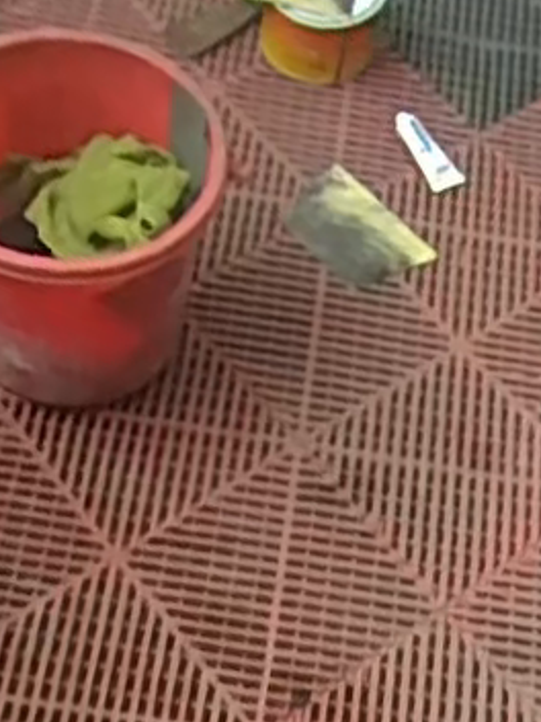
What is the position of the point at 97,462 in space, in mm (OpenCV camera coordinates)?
(-157, 92, 1172)

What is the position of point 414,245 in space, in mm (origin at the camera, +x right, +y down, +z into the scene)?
(149, -117, 1357)

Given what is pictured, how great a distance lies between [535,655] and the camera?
1.08 meters

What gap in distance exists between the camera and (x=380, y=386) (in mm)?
1244

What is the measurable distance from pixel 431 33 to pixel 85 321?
72.0cm

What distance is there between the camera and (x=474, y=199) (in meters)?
1.40

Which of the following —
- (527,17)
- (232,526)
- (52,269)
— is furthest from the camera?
(527,17)

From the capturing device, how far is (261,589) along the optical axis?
1113 millimetres

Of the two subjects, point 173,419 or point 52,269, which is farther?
point 173,419

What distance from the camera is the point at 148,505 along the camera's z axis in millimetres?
1146

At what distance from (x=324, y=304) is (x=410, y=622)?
37.0cm

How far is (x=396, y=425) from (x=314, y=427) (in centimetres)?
7.8

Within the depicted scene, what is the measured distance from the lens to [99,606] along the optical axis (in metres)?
1.08

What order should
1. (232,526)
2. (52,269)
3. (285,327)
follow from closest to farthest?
(52,269)
(232,526)
(285,327)

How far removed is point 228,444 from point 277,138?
0.41 m

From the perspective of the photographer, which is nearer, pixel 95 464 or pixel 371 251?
pixel 95 464

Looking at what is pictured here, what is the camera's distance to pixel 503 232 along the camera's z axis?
137.2 cm

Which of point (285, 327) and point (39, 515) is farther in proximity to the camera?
point (285, 327)

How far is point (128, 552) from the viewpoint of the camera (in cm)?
111.9

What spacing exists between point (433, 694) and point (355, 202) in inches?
22.01

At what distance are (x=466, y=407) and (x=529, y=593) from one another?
201 mm

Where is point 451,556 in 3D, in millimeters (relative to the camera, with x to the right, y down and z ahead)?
(160, 172, 1128)

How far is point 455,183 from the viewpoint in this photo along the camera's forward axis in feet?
4.64
